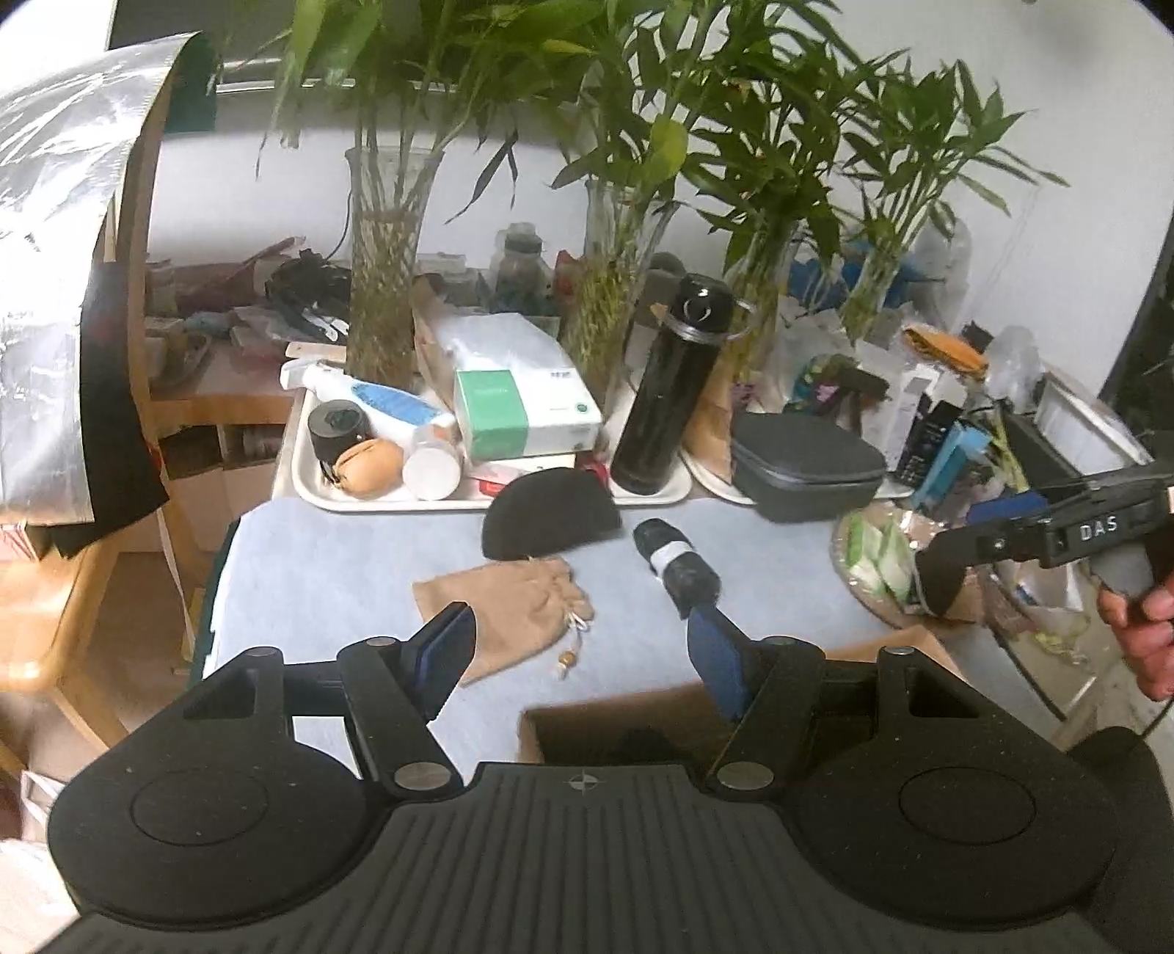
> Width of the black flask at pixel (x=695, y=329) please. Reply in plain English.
Side to side, the width of the black flask at pixel (x=695, y=329) is about 2.3 inches.
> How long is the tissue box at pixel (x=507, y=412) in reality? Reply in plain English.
The overall length of the tissue box at pixel (x=507, y=412) works out to 5.5 inches.
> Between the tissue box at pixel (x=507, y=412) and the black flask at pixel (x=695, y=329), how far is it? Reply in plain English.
distance from the black flask at pixel (x=695, y=329) to the tissue box at pixel (x=507, y=412) is roughly 7.5 inches
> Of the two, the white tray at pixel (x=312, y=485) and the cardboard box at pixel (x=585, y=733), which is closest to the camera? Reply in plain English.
The nearer to the camera, of the white tray at pixel (x=312, y=485) and the cardboard box at pixel (x=585, y=733), is the cardboard box.
